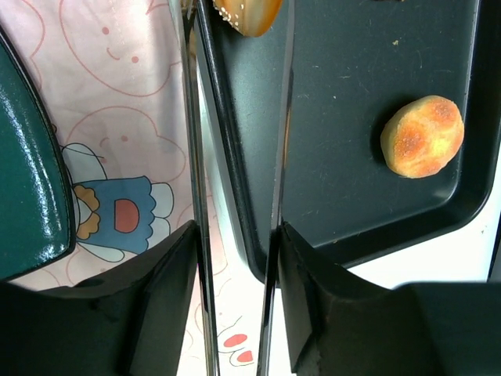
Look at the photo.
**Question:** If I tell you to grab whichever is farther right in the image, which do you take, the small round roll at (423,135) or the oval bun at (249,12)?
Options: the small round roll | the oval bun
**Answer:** the small round roll

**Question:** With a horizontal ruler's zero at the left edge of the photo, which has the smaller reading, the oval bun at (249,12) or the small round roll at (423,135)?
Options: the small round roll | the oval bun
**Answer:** the oval bun

